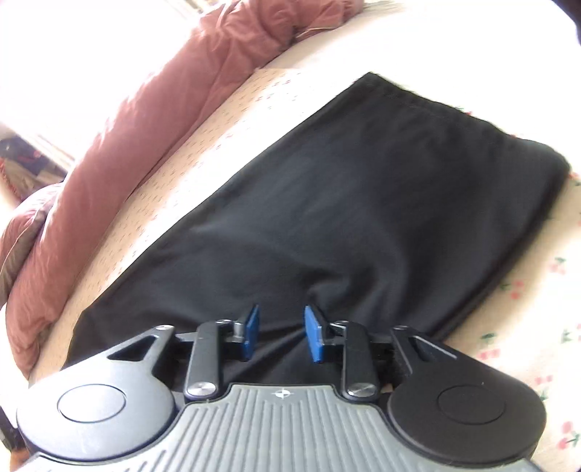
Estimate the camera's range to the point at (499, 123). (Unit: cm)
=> Around 12.3 cm.
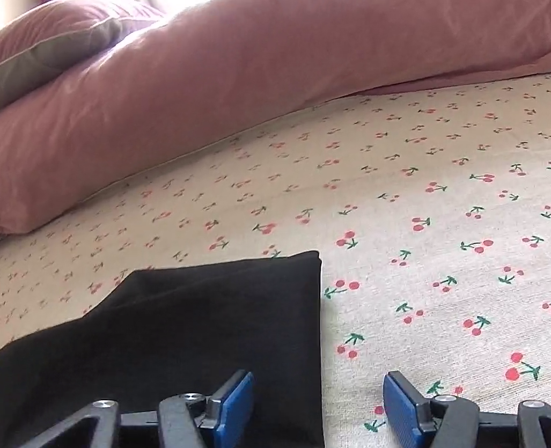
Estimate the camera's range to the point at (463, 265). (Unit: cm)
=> Around 18.2 cm.
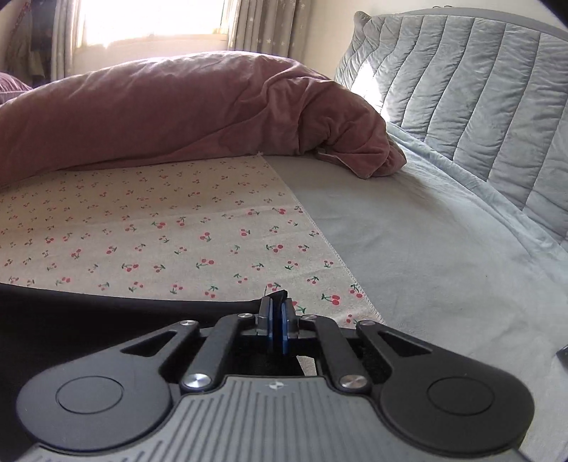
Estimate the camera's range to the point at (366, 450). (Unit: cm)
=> Around 3.5 cm.
